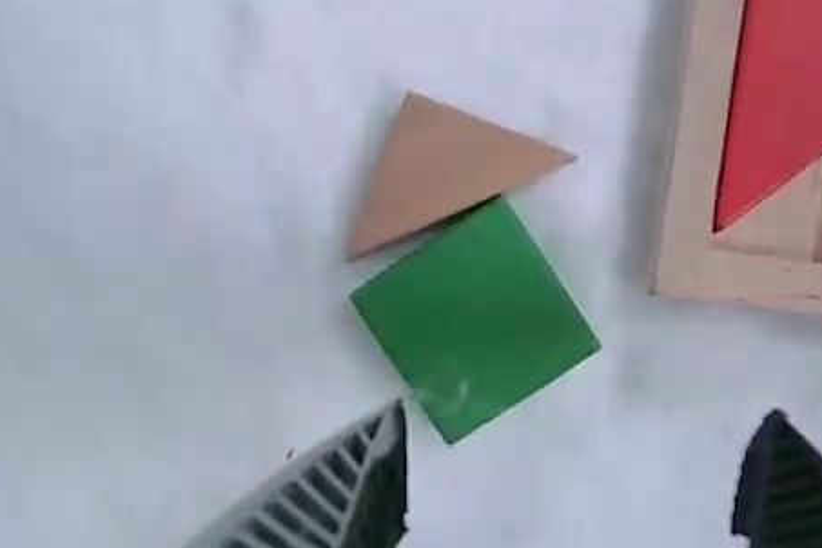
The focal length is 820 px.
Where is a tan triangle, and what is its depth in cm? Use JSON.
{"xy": [449, 171], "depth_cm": 15.0}
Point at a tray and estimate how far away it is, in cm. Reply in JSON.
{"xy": [695, 88], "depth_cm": 14.7}
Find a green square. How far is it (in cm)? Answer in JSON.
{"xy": [476, 318], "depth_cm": 15.2}
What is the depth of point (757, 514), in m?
0.103
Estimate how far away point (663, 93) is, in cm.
15.5
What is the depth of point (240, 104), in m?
0.159
